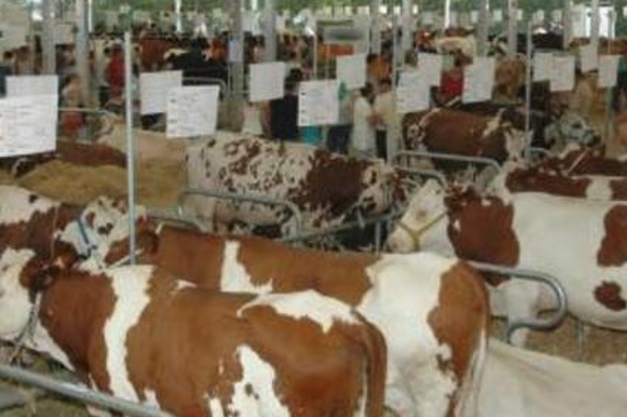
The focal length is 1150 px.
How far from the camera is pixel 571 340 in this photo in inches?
361

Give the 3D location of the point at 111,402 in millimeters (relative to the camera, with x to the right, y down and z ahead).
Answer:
(-763, 735, 4347)

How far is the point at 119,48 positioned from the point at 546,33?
13.1m

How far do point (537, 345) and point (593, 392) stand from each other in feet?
8.52

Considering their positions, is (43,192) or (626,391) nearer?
(626,391)

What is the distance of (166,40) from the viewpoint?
2563 cm

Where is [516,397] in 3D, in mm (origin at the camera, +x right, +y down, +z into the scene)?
(1120, 1038, 6382)

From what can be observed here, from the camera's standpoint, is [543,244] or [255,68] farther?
[255,68]

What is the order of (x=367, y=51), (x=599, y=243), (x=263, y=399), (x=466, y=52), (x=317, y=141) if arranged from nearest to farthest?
(x=263, y=399)
(x=599, y=243)
(x=317, y=141)
(x=367, y=51)
(x=466, y=52)

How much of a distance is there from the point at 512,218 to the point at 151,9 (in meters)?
31.0

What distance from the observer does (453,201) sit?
8.76 meters

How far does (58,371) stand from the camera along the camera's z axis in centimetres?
810

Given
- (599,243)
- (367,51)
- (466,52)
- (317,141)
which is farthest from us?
(466,52)

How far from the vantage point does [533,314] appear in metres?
8.26

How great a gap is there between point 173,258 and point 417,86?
16.4ft

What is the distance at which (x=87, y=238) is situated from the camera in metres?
7.57

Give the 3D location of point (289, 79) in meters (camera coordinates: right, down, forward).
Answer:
(-0.40, -2.11, 18.67)

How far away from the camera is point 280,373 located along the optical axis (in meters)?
5.00

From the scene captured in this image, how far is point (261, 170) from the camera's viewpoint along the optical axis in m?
11.7

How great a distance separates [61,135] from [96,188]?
141 inches

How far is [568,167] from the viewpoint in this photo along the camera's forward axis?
11277 mm

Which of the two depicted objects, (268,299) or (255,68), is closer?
(268,299)

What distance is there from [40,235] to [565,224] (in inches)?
150
